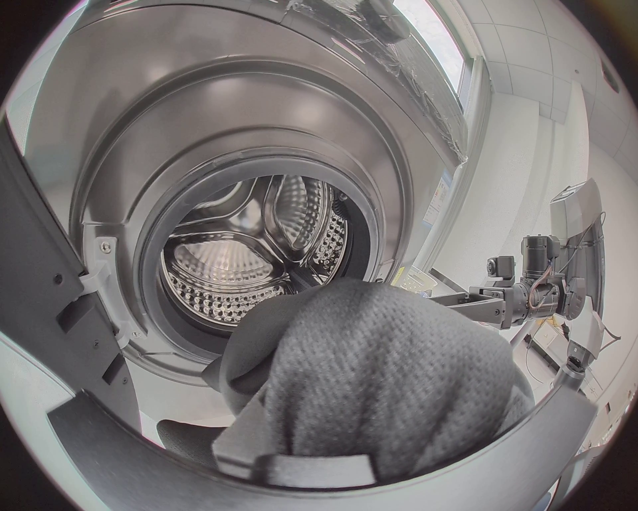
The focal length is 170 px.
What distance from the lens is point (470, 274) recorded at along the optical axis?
1.68 m

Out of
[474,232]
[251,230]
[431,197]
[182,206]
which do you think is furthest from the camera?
[474,232]

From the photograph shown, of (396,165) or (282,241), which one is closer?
(396,165)

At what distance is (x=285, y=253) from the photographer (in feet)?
1.76

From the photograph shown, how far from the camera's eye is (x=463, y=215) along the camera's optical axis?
172.3 centimetres

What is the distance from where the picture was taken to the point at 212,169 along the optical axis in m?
0.11

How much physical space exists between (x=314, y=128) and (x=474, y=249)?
242.1 cm

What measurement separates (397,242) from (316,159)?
0.672 ft

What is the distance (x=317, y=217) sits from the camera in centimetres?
54.0

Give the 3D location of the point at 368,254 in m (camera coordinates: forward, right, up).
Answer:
(0.258, 0.076, 0.000)

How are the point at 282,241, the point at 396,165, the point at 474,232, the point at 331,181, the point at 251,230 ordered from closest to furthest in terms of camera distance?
the point at 331,181 < the point at 396,165 < the point at 251,230 < the point at 282,241 < the point at 474,232

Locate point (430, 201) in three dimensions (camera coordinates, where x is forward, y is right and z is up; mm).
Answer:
(264, 196, 93)

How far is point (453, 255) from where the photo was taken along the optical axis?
1851mm

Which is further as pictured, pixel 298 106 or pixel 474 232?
pixel 474 232

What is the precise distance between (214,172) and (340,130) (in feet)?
0.38

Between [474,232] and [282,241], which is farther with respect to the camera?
[474,232]

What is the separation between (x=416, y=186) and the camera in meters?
0.22

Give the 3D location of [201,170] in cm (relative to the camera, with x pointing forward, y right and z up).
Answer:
(10.3, -8.6, 6.1)

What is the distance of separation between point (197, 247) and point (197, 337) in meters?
0.26

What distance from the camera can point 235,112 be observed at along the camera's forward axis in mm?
95

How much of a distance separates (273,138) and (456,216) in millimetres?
2365

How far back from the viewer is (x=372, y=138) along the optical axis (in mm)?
156

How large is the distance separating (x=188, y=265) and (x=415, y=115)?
0.53 meters
